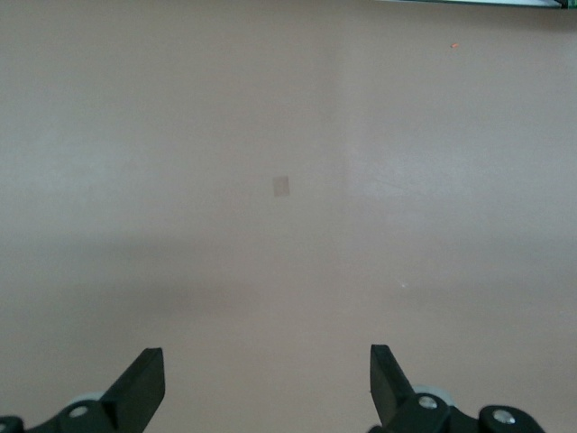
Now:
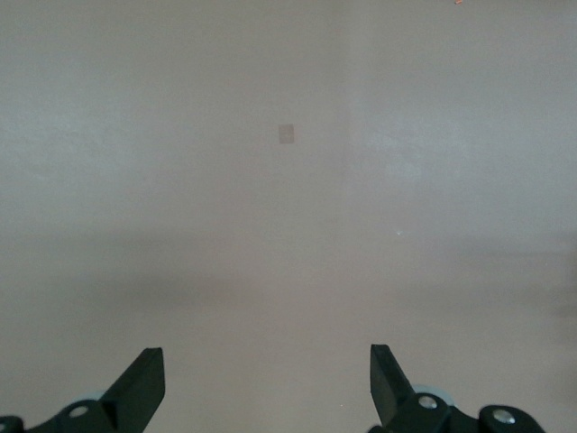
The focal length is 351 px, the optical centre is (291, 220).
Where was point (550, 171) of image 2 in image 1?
[559, 213]
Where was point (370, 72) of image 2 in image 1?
[366, 119]
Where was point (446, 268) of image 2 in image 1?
[456, 319]
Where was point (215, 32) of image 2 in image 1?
[202, 84]
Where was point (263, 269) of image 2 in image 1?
[262, 328]
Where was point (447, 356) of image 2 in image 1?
hidden
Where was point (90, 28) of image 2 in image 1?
[72, 85]
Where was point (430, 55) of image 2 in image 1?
[427, 99]
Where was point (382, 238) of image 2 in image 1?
[387, 291]
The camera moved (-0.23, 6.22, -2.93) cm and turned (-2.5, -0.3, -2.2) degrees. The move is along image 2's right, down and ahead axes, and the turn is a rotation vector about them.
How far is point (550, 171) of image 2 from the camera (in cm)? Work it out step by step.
Match in image 1: (559, 213)
Lens distortion: small
Corrected for the turn = (559, 213) rotated by (2.5, 0.3, 2.2) degrees = (563, 208)
Disparity in y = 208 - 171 = 37 px
Pixels from centre = 208 - 220 = -12 px
Depth = (focal length * move down - pixels from centre * move ahead) / disparity = (351 * 6.22 - (-12) * (-2.93)) / 37 = (2183.22 - 35.16) / 37 = 2148.06 / 37 = 58.1 cm
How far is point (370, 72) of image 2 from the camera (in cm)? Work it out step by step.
Match in image 1: (366, 119)
Lens distortion: small
Corrected for the turn = (366, 119) rotated by (2.5, 0.3, 2.2) degrees = (373, 105)
Disparity in y = 105 - 72 = 33 px
Pixels from centre = 105 - 220 = -115 px
Depth = (focal length * move down - pixels from centre * move ahead) / disparity = (351 * 6.22 - (-115) * (-2.93)) / 33 = (2183.22 - 336.95) / 33 = 1846.27 / 33 = 55.9 cm
